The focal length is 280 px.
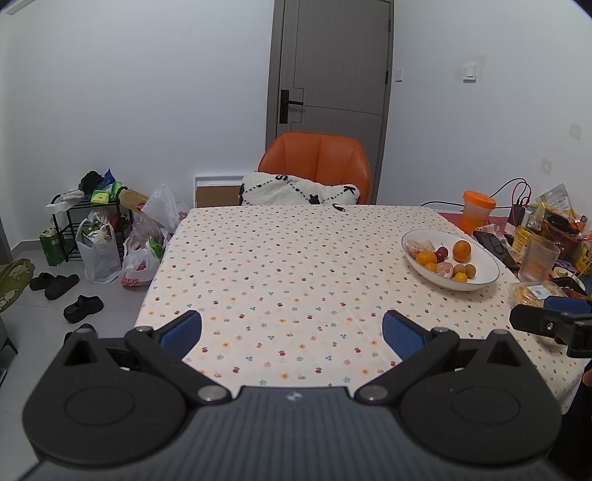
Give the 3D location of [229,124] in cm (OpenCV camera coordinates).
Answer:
(-43.2, -83.0, 169.2)

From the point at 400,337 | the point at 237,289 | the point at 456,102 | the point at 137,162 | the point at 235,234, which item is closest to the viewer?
the point at 400,337

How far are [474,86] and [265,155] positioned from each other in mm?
1098

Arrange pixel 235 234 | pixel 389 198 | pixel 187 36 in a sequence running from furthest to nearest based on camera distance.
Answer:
pixel 389 198 > pixel 187 36 > pixel 235 234

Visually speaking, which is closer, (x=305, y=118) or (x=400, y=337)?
(x=400, y=337)

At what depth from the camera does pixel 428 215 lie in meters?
0.754

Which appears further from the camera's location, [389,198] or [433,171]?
[389,198]

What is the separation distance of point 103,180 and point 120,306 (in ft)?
2.931

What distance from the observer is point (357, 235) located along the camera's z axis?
1.948ft

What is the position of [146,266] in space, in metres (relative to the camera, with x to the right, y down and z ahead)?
(-0.869, 0.112, 1.461)

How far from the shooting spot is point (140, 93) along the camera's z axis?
1437 millimetres

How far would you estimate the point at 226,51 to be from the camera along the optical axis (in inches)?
56.80

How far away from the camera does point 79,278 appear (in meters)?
1.505

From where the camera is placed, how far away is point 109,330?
1182 millimetres

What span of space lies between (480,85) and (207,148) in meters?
1.695

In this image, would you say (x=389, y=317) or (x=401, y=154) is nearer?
(x=389, y=317)

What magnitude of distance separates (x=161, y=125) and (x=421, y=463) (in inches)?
78.85

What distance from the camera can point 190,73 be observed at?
1.463m

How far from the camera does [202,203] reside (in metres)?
1.801

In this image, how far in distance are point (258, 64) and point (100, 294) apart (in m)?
1.804

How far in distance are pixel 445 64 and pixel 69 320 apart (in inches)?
100.42

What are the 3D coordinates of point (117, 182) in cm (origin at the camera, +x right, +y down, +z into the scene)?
(-123.3, -45.4, 160.8)

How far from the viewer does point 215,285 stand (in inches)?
16.07
